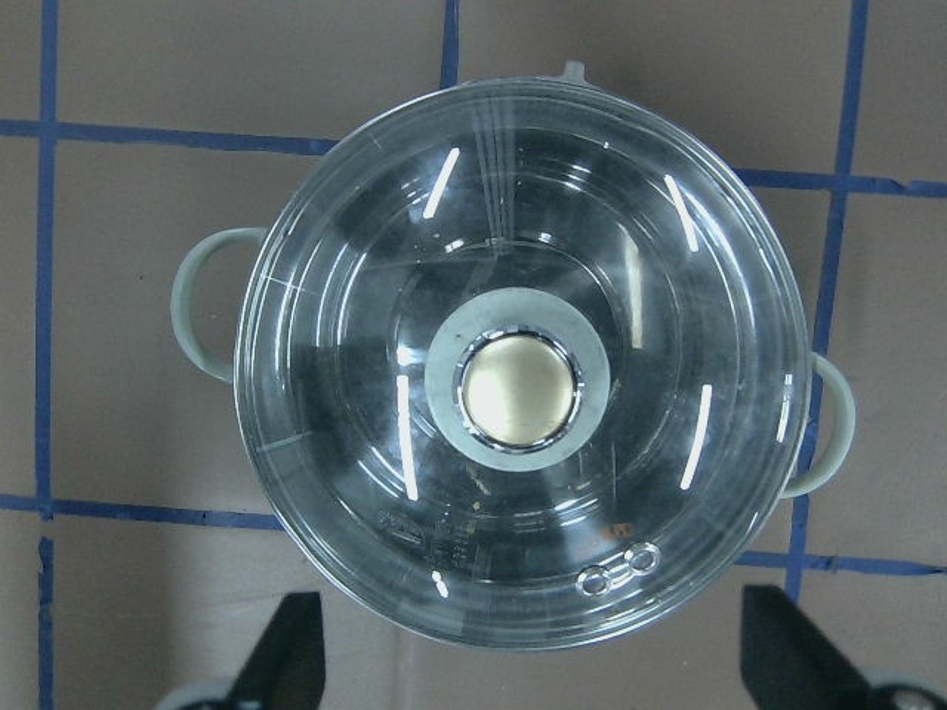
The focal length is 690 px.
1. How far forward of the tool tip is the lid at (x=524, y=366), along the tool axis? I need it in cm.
7.8 cm
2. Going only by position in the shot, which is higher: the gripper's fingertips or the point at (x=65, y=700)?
The gripper's fingertips
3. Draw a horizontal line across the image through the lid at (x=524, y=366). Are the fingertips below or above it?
Below
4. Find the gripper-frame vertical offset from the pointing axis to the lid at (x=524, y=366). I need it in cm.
4.6 cm up
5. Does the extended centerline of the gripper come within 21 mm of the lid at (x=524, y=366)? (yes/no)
No
